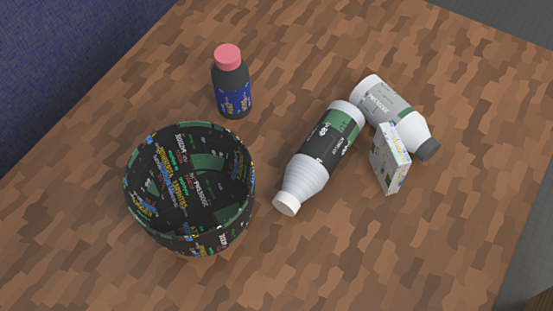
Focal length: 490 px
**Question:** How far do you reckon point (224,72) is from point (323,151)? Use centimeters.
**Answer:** 15 cm.

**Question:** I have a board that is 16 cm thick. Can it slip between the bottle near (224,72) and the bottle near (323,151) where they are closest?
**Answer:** No.

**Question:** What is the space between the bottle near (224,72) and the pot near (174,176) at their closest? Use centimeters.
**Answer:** 7 cm.

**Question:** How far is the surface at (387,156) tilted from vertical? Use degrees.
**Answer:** 0°.

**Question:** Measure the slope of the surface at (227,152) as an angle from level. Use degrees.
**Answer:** 85°.

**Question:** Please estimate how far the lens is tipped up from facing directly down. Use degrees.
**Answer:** 30°.

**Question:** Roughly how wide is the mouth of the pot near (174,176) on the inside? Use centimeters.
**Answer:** 13 cm.

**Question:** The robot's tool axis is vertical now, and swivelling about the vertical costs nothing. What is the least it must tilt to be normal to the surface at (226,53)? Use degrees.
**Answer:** 0°.

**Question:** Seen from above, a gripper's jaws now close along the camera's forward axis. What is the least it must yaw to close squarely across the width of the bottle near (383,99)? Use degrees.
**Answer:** 52°.

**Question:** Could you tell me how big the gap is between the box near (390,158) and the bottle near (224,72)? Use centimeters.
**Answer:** 16 cm.

